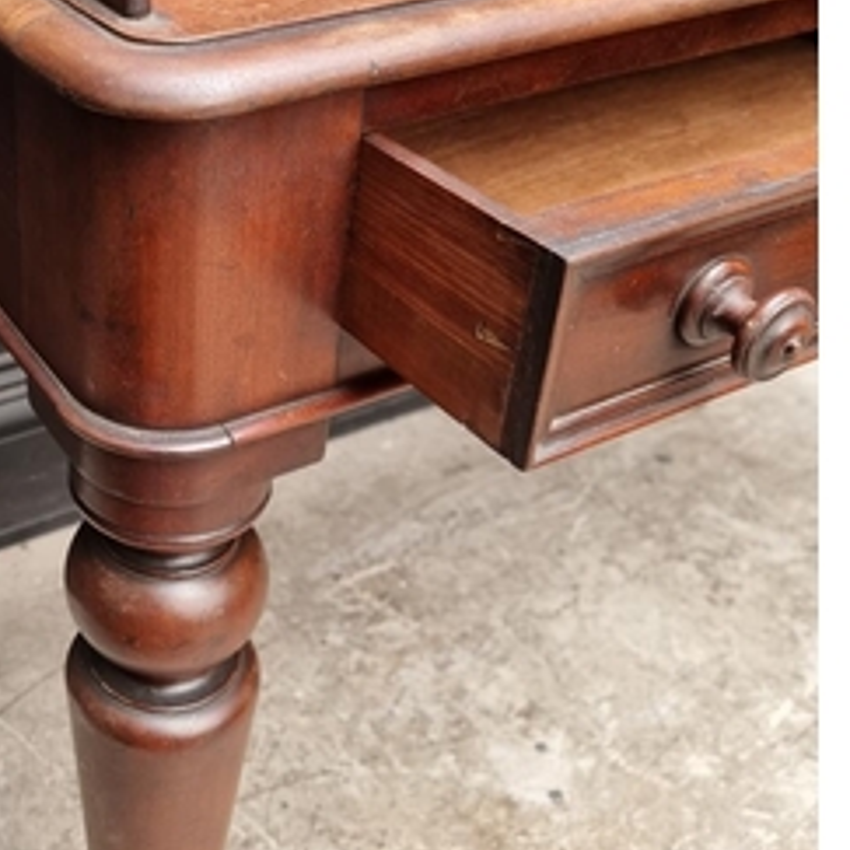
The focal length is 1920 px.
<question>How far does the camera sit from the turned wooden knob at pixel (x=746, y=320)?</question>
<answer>99 cm</answer>
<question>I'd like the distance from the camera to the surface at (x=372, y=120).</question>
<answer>99 cm</answer>
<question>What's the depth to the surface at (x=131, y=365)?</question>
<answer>102 cm</answer>
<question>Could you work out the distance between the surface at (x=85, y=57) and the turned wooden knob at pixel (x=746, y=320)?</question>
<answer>37 cm</answer>
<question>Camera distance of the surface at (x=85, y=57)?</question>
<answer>92 cm</answer>
